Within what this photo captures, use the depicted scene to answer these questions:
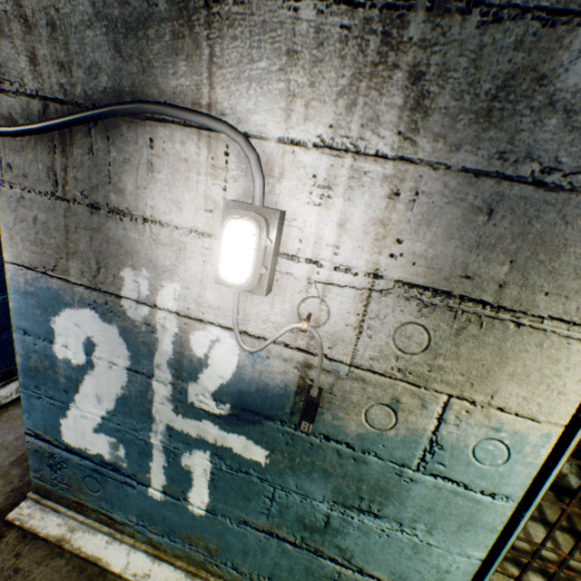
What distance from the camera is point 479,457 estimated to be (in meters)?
1.00

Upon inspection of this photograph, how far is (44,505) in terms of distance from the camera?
1.71 metres

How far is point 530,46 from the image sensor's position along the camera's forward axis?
2.09 feet

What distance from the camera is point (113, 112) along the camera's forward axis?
917mm

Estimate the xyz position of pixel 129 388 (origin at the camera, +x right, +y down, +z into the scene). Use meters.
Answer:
(-0.73, 0.44, 1.31)

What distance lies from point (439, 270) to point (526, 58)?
0.52 m

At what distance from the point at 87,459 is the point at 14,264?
1.04 meters

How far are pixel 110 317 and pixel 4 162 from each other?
0.72m

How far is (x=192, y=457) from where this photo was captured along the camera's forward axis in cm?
133

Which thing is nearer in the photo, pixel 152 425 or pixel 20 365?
pixel 152 425

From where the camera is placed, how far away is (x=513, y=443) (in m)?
0.96

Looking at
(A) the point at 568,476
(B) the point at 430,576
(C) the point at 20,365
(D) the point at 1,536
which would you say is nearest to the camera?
(B) the point at 430,576

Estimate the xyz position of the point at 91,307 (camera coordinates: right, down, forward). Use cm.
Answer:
(-85, 7, 124)

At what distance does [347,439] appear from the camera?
1111 mm

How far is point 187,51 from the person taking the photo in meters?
0.83

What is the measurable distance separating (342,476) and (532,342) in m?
0.83

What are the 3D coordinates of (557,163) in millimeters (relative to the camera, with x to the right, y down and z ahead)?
(662, -314, 720)

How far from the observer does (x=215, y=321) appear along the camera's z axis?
1.11 m

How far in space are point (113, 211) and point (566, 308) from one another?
59.3 inches

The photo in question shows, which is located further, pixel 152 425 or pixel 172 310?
pixel 152 425

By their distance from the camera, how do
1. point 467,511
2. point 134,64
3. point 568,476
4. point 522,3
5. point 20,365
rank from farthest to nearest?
point 568,476 → point 20,365 → point 467,511 → point 134,64 → point 522,3

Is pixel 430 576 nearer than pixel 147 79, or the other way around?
pixel 147 79

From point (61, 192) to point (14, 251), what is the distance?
0.40 metres
